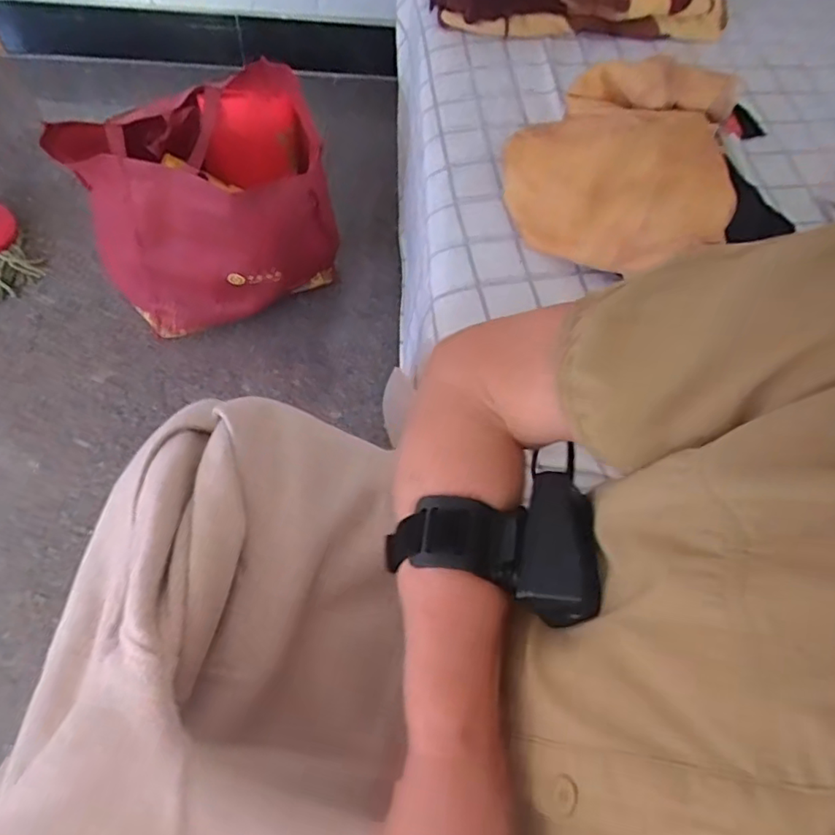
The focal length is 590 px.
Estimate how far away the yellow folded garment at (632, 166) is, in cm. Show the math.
Edge pixels: (501, 185), (733, 185)
True size: about 29.6 cm
Size in pixels = 733 - 501 = 232 px
Distance from the camera = focal length * true size / size in pixels = 590 * 29.6 / 232 = 75.3 cm
